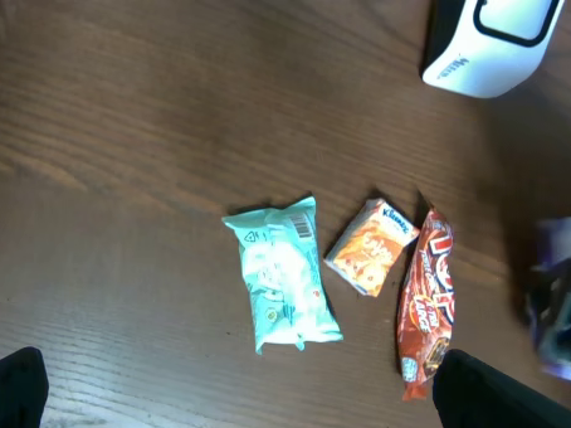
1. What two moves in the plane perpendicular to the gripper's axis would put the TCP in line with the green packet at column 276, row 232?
right: 3.1 centimetres / down: 8.1 centimetres
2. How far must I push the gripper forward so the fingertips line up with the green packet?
23.3 centimetres
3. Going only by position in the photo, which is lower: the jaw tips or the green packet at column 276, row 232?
the jaw tips
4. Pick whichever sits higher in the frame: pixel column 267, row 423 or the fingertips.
the fingertips
